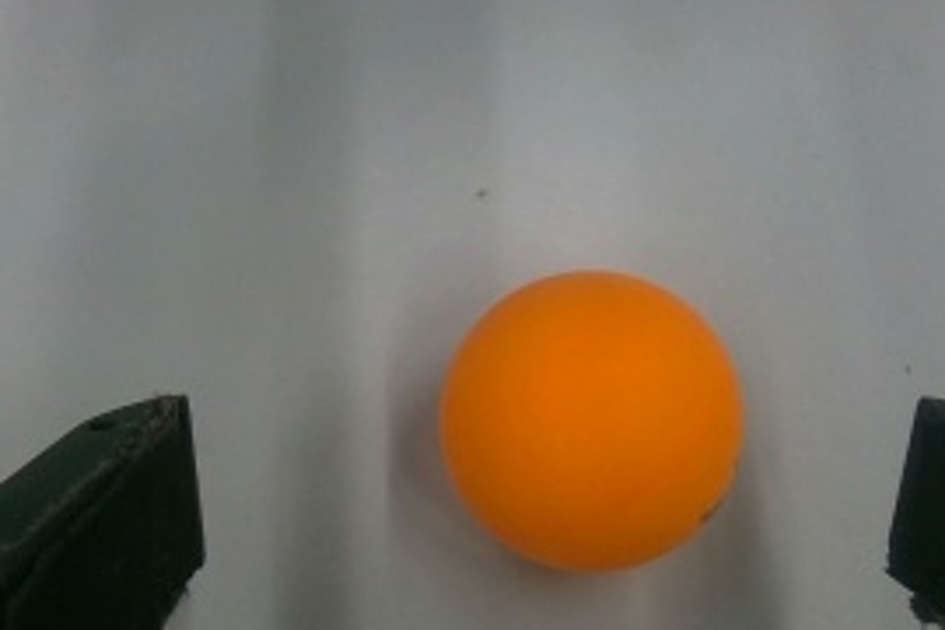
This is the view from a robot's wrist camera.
Query: At what distance from the camera does the ball appear? Give it in centimeters.
Result: approximately 8.9 centimetres
Query: Could you tell me the width of the ball? Give it in centimeters.
Result: approximately 3.8 centimetres
